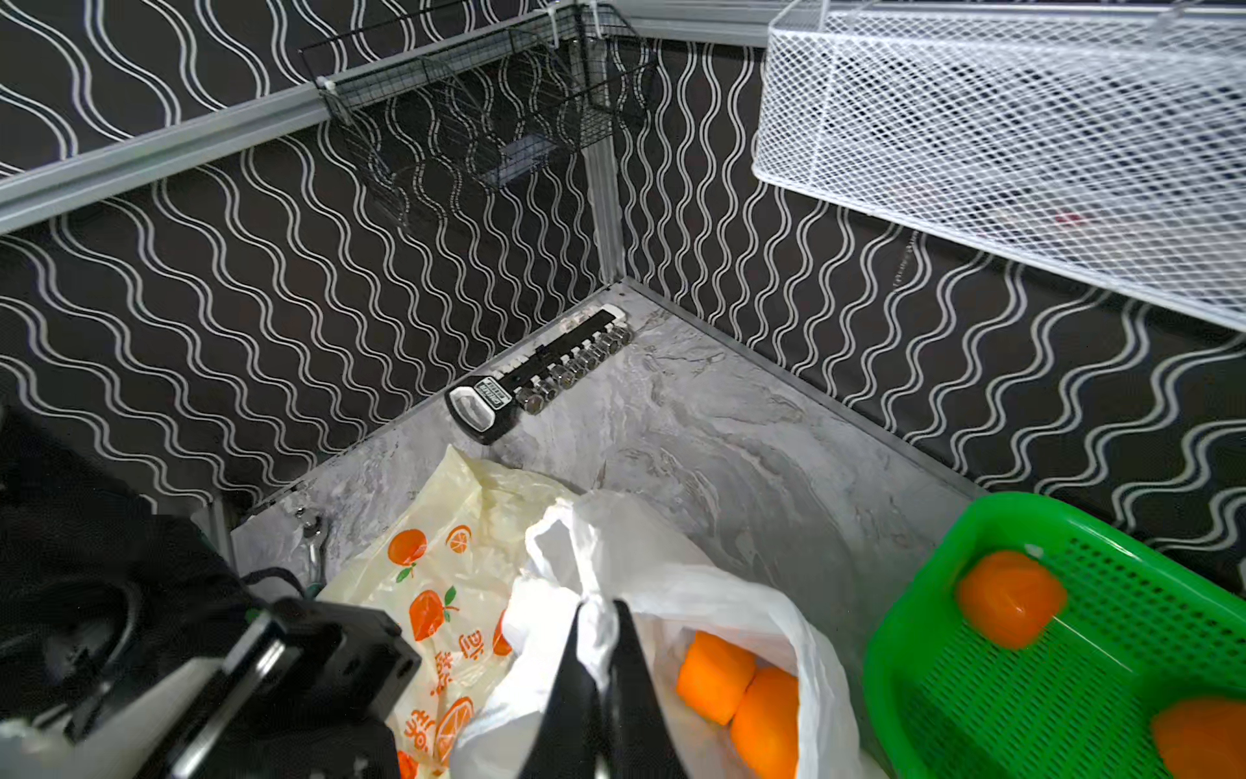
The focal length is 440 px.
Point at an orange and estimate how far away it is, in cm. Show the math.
Position in the image: (1010, 596)
Edges: (979, 632), (1040, 564)
Apparent size = sqrt((1040 - 979)^2 + (632 - 564)^2) = 91 px
True size: about 7.4 cm
Depth = focal length * true size / apparent size = 440 * 7.4 / 91 = 35.8 cm
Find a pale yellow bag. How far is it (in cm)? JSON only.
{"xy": [439, 572], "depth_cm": 48.8}
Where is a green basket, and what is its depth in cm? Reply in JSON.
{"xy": [975, 709], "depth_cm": 36.5}
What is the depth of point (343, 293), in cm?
59.8
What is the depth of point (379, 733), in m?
0.165
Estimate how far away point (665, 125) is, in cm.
63.4
